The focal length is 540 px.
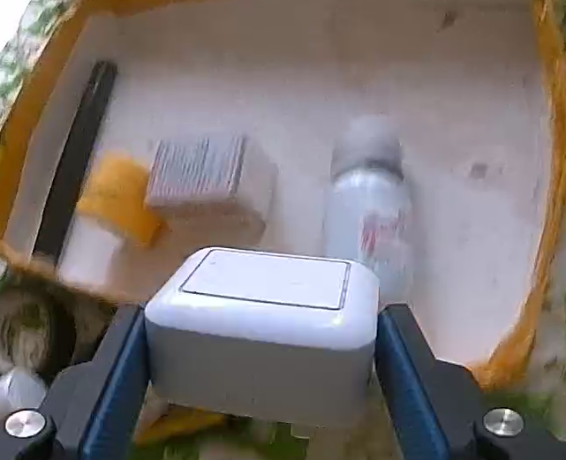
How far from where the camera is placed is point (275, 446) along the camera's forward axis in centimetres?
20.6

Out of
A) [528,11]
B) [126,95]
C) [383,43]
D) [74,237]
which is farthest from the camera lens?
[126,95]

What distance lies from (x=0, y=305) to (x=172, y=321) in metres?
0.23

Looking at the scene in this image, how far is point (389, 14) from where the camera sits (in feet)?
0.85

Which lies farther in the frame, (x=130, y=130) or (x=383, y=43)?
(x=130, y=130)

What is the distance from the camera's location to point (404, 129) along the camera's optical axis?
23.7cm

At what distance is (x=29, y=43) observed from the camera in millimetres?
388

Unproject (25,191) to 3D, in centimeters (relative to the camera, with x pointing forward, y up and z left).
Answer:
(31.0, 2.2, 16.0)

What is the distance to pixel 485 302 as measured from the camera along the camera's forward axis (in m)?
0.19

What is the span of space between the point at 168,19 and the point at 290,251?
0.18 meters

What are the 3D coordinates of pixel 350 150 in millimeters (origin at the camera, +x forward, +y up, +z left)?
(212, 31, -27)

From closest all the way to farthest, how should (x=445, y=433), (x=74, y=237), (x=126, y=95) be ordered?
(x=445, y=433) → (x=74, y=237) → (x=126, y=95)

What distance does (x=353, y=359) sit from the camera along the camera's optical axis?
103mm

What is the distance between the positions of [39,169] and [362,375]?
0.909 ft

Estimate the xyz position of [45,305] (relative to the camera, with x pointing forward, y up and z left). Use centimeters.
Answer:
(26.7, -4.3, 12.5)

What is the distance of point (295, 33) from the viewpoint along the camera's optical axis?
28.3 cm

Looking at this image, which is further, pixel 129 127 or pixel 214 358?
pixel 129 127

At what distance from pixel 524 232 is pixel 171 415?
163mm

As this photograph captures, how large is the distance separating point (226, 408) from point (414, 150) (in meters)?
0.16

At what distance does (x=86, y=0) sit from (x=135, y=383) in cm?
30.9

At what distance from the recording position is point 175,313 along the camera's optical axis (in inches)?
4.21

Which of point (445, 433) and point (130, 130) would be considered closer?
point (445, 433)

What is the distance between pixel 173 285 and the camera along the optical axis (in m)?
0.12
